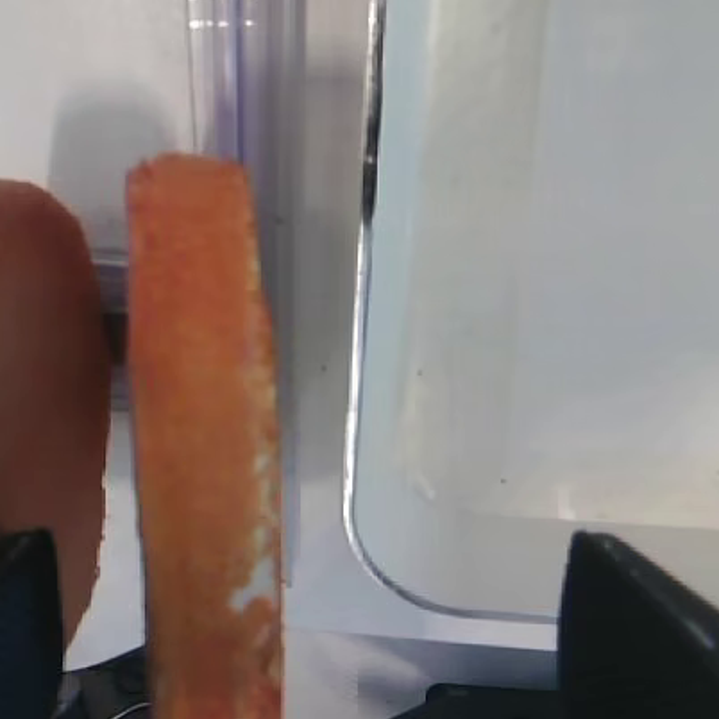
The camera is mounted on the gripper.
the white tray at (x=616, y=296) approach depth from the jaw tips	7.2 centimetres
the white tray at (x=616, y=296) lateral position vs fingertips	6.5 centimetres right
